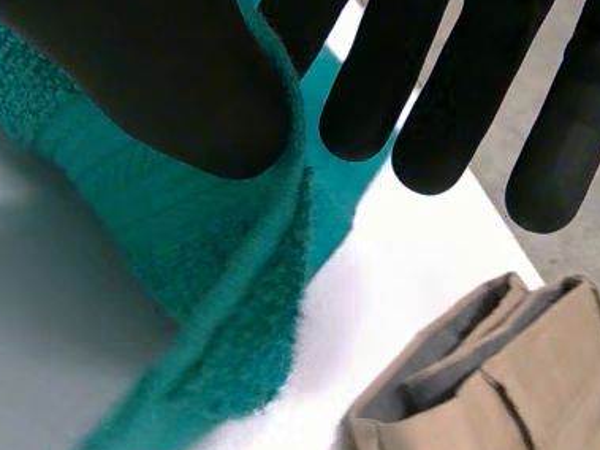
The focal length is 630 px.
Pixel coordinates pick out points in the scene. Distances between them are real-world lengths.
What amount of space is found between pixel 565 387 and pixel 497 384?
5.1 cm

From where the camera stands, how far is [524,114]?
1.893ft

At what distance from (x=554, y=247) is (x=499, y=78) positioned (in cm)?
50.4

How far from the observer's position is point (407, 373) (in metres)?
0.26

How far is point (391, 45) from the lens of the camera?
0.421 feet

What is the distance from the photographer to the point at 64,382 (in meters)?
0.16

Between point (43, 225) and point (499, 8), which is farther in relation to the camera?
point (43, 225)

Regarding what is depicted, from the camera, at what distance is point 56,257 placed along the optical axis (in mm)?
179

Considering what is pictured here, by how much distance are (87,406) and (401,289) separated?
0.20 m

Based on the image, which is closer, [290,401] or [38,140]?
[38,140]

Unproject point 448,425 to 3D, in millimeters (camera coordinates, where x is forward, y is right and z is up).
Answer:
(192, 46, -62)

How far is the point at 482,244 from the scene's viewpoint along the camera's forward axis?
485 millimetres

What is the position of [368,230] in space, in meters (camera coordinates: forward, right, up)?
(0.344, 0.038, -0.003)

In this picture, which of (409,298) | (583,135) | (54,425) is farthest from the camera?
(409,298)

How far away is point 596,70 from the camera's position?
112 mm

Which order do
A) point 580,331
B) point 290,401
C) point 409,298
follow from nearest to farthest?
point 290,401 → point 580,331 → point 409,298

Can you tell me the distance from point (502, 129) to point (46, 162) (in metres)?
0.48

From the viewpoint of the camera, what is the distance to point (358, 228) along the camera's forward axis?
335 millimetres

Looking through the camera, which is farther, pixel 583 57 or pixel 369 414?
pixel 369 414

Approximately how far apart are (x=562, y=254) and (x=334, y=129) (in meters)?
0.51

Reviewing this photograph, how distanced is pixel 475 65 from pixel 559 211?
3.4cm

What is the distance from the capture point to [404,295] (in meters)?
0.33

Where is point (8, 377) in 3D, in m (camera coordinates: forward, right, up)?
(0.150, -0.067, -0.035)
